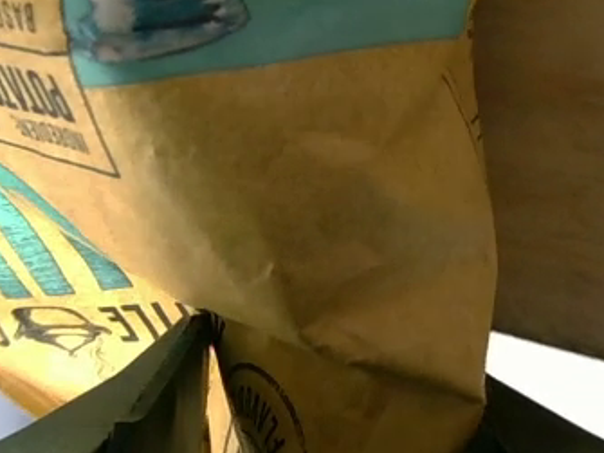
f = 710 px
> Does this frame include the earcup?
No
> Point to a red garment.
Not in view
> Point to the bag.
(271, 219)
